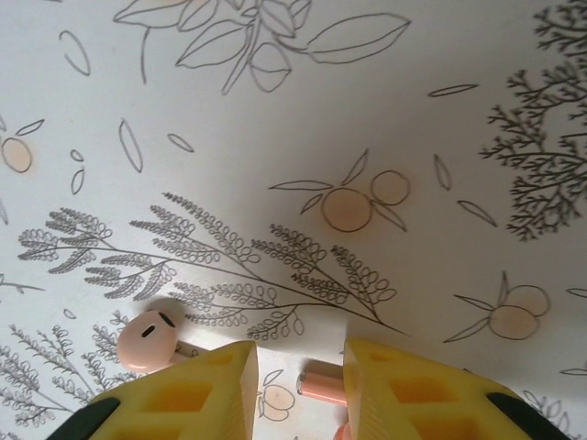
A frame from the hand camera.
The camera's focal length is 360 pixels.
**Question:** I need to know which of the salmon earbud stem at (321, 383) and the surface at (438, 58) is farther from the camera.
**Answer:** I think the salmon earbud stem at (321, 383).

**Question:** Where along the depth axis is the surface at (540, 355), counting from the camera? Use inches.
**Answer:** Maybe 3.4in.

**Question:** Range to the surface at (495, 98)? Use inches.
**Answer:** The surface at (495, 98) sits about 2.8in away.

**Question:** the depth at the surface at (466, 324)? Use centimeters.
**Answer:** The depth is 8.7cm.

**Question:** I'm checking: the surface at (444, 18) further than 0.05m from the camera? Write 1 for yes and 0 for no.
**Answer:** 1

